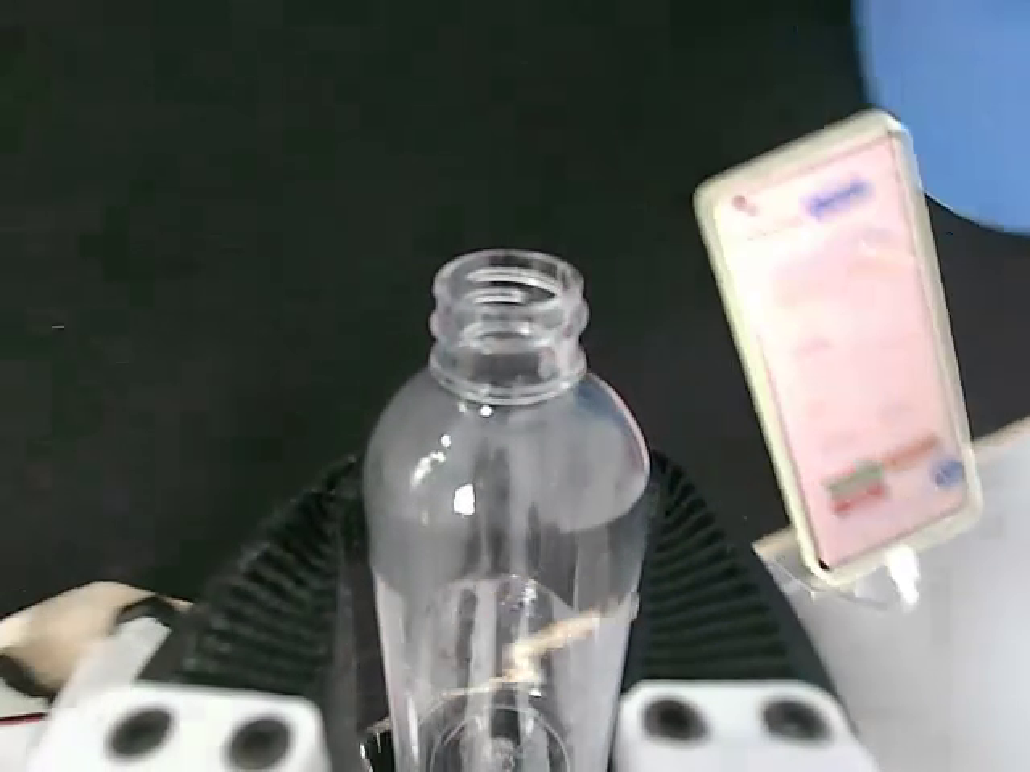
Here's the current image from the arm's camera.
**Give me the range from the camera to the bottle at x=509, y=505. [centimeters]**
10.8

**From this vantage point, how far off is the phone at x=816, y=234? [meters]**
0.255

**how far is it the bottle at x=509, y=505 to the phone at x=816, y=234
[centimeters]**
19.5

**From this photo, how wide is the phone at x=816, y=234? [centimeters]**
7.9

